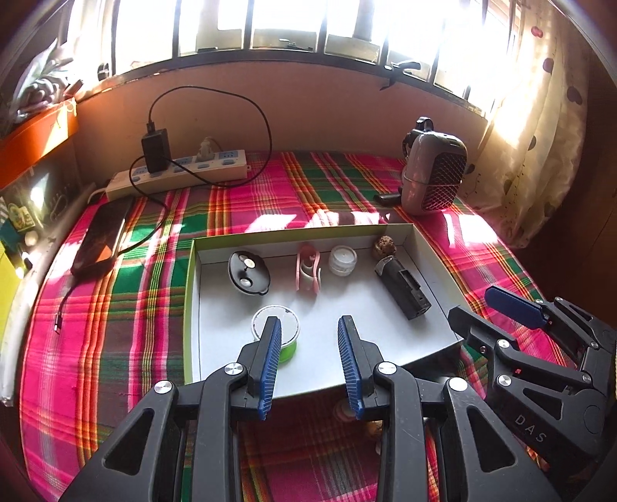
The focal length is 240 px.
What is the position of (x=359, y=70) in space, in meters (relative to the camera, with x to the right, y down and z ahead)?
(0.102, -0.383, 0.354)

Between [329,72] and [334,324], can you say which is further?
[329,72]

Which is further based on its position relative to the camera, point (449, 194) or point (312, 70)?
point (312, 70)

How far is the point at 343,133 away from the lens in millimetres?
457

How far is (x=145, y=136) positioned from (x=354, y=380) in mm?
413

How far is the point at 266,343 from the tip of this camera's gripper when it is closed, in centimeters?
3.9

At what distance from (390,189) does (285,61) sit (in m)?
0.313

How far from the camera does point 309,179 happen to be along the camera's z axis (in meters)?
0.377

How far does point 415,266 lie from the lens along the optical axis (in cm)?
25.9

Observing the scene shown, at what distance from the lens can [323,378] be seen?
165mm

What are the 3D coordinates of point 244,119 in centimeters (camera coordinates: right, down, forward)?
(-12.5, -27.7, 39.1)

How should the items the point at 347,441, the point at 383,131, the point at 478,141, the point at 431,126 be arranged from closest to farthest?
the point at 347,441, the point at 431,126, the point at 383,131, the point at 478,141

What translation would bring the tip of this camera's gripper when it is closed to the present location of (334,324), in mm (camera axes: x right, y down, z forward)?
(22, 19, 69)

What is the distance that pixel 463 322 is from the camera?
0.123 meters

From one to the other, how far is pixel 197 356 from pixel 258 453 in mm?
85

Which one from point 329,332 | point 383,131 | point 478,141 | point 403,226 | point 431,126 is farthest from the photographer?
point 478,141

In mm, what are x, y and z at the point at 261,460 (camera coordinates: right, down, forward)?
(-32, 135, 118)

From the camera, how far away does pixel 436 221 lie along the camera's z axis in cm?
34.4

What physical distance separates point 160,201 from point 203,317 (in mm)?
223

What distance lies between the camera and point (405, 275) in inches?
8.76

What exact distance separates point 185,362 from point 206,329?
0.053 m

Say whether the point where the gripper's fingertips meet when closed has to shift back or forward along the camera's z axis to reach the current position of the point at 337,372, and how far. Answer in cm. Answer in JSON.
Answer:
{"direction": "forward", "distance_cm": 3.9}

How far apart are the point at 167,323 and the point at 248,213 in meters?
0.171

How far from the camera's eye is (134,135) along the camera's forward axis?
1.082ft

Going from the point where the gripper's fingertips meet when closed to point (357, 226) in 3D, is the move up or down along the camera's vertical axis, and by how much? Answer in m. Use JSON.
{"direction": "up", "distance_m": 0.072}

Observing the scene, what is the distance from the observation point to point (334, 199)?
34.4cm

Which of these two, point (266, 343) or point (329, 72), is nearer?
point (266, 343)
